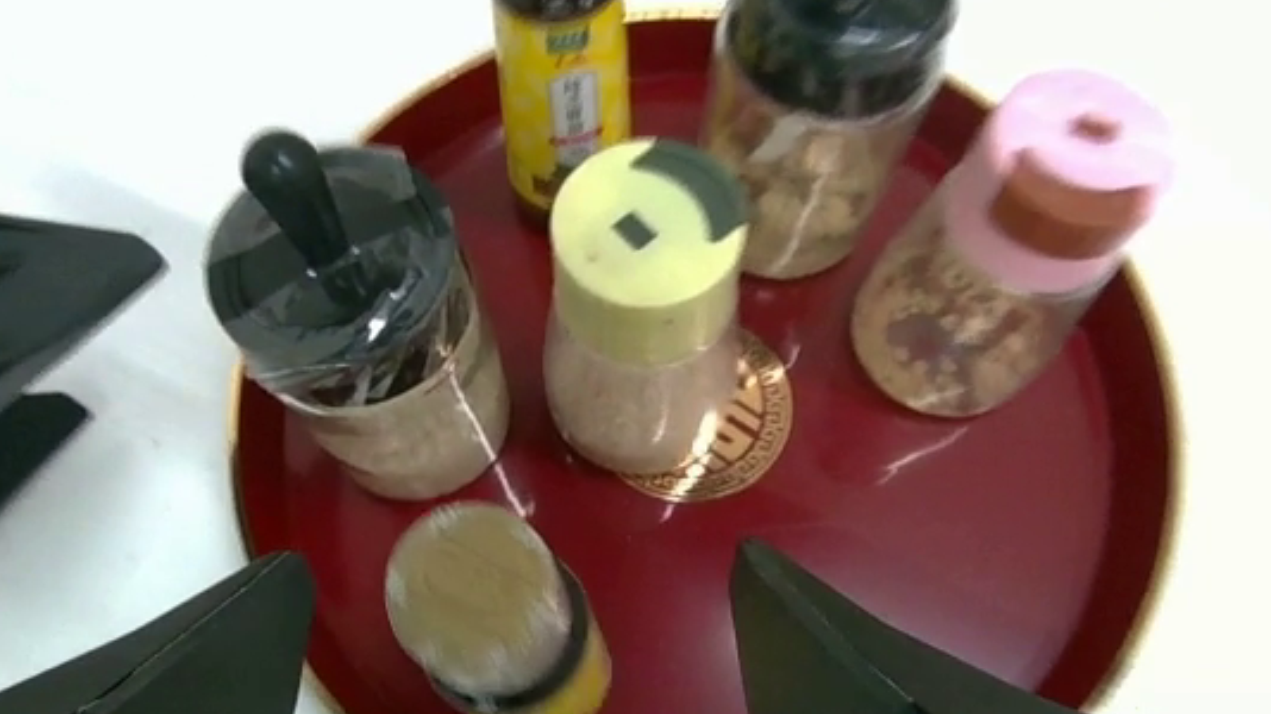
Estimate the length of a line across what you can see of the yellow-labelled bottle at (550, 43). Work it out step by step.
Physical size ≈ 3.8 cm
Endpoints: (495, 47), (626, 38)
Size in pixels = √((626 - 495)² + (47 - 38)²) = 131 px
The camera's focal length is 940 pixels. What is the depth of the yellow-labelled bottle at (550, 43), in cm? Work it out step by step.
Distance from the camera = focal length · physical size / size in pixels = 940 · 3.8 / 131 = 27.3 cm
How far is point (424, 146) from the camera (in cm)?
35.3
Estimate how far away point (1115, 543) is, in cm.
28.9
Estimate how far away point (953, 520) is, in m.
0.30
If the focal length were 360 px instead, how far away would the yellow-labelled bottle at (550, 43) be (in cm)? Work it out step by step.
Distance from the camera = focal length · physical size / size in pixels = 360 · 3.8 / 131 = 10.4 cm
